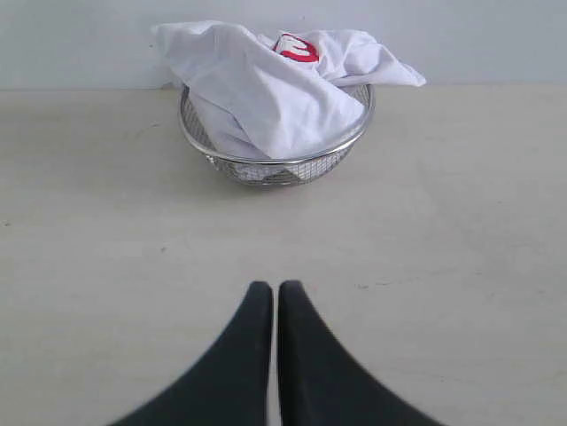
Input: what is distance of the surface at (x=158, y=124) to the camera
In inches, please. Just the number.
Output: 22.8
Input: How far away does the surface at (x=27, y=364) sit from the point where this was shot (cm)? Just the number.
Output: 29.7
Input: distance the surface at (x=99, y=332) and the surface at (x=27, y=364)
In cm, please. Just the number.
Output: 4.7
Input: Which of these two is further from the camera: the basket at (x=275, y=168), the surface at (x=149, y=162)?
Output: surface at (x=149, y=162)
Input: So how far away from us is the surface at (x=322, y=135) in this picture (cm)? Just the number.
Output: 39.2
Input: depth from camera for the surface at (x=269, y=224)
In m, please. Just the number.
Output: 0.405
